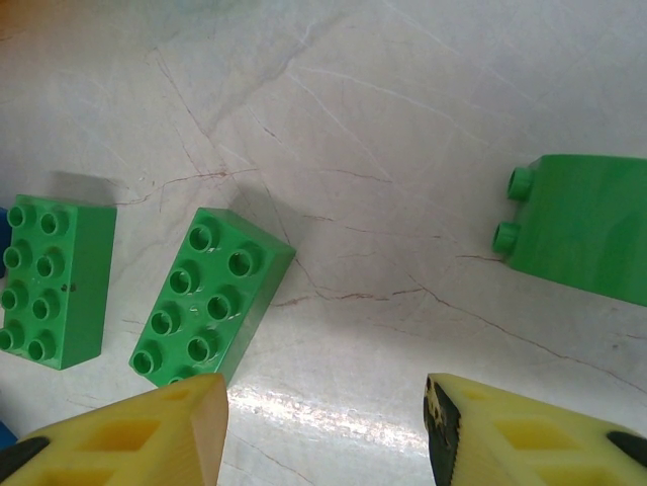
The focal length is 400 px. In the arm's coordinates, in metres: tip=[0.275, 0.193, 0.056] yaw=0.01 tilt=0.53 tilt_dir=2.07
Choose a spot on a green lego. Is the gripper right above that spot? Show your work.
Green lego: at (229, 265)
Where the gripper would land: (359, 347)
Offset right in the image ≈ -0.036 m
Offset up in the image ≈ 0.029 m
Image right, in the arm's axes = (cos(yaw), sin(yaw)) = (cos(0.01), sin(0.01)) = (1.000, 0.010)
Image up, in the arm's axes = (-sin(yaw), cos(yaw)) = (-0.010, 1.000)
Move = offset right · image right + offset up · image up = -0.036 · (1.000, 0.010) + 0.029 · (-0.010, 1.000) = (-0.036, 0.029) m
Target = tip + move = (0.275, 0.193) + (-0.036, 0.029) = (0.239, 0.222) m
Distance to move = √((-0.036)² + 0.029²) = 0.046 m
Lined up (within 0.02 m)? 0.046 ≥ 0.02, so no
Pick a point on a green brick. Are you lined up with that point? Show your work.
Green brick: at (576, 233)
Where the gripper would land: (359, 347)
Offset right in the image ≈ 0.057 m
Offset up in the image ≈ 0.036 m
Image right, in the arm's axes = (cos(yaw), sin(yaw)) = (cos(0.01), sin(0.01)) = (1.000, 0.010)
Image up, in the arm's axes = (-sin(yaw), cos(yaw)) = (-0.010, 1.000)
Move = offset right · image right + offset up · image up = 0.057 · (1.000, 0.010) + 0.036 · (-0.010, 1.000) = (0.057, 0.037) m
Target = tip + move = (0.275, 0.193) + (0.057, 0.037) = (0.332, 0.230) m
Distance to move = √(0.057² + 0.037²) = 0.068 m
Lined up (within 0.02 m)? 0.068 ≥ 0.02, so no
